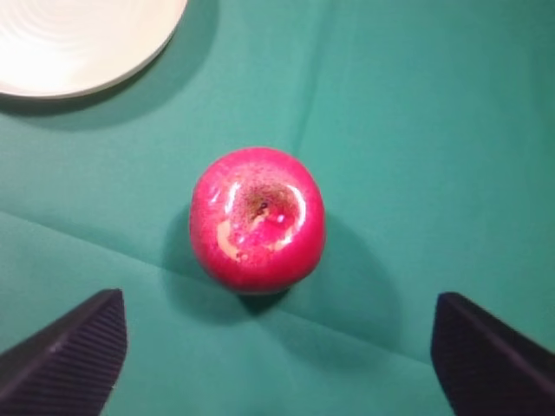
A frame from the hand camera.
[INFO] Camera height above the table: 27 centimetres.
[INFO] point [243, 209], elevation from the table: 7 centimetres.
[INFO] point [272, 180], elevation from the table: 7 centimetres.
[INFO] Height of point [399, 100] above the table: 0 centimetres.
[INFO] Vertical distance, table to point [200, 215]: 6 centimetres.
